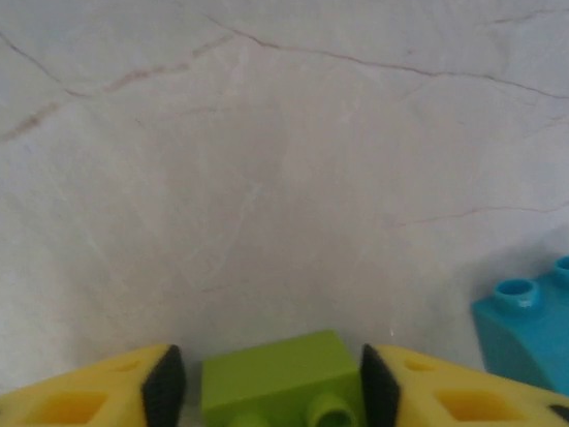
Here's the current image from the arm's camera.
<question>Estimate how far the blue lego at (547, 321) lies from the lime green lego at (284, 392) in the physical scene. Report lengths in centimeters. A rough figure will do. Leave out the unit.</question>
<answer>6</answer>
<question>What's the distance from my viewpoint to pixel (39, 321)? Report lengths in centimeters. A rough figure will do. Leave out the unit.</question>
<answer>9</answer>
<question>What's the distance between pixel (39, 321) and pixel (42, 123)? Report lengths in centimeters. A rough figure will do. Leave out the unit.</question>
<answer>4</answer>
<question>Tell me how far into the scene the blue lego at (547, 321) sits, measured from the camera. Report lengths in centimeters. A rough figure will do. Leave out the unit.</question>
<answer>9</answer>
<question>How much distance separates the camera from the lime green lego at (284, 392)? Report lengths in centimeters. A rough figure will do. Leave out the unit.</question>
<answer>8</answer>
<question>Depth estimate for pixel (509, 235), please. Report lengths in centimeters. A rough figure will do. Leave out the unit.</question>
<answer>10</answer>
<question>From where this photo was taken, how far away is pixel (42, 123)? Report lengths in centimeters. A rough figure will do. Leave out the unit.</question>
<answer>8</answer>
